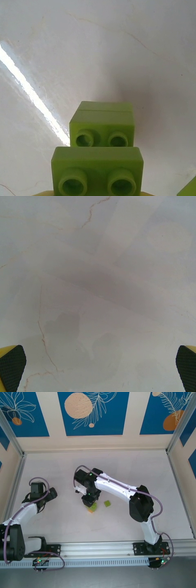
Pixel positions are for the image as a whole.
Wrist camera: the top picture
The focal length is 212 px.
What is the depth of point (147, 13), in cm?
14.6
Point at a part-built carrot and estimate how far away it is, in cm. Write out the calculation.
Pixel: (102, 124)
Opposite edges: (69, 124), (134, 124)
Apparent span = 134 - 69 = 65 px
Real span ≈ 3.1 cm
Depth = focal length × real span / apparent span = 212 × 3.1 / 65 = 10.1 cm
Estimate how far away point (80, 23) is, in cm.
15.4
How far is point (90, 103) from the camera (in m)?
0.131
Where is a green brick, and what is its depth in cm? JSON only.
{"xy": [97, 185], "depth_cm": 7.8}
